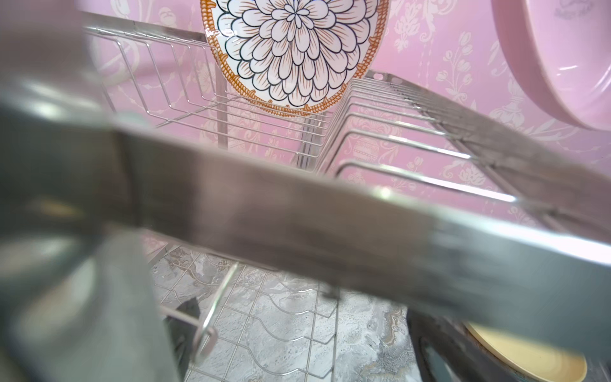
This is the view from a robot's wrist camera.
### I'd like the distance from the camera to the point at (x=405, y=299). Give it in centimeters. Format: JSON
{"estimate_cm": 5.2}

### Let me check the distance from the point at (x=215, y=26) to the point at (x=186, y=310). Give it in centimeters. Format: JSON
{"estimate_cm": 33.8}

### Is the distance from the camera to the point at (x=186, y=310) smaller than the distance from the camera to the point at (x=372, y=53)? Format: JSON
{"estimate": true}

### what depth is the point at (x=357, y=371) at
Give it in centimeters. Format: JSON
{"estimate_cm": 29.4}

